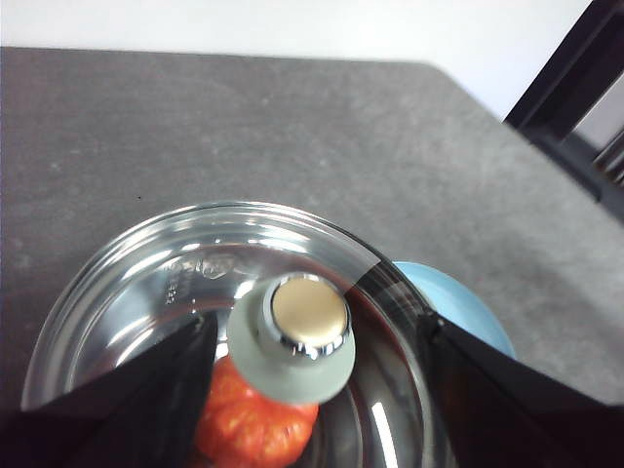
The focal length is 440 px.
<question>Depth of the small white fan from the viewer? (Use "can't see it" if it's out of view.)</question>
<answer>can't see it</answer>
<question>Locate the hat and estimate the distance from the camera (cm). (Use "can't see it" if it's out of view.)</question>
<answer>can't see it</answer>
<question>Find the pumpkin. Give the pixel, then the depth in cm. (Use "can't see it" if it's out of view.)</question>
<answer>(255, 422), 26.3 centimeters</answer>
